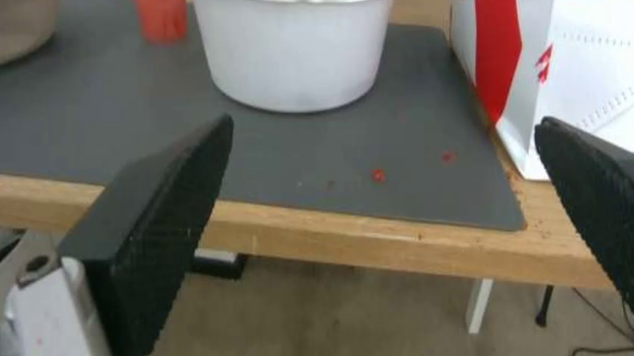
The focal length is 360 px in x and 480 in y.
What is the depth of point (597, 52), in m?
0.268
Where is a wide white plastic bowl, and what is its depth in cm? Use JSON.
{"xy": [293, 16], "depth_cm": 30.5}
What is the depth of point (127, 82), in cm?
37.8
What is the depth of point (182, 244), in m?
0.089
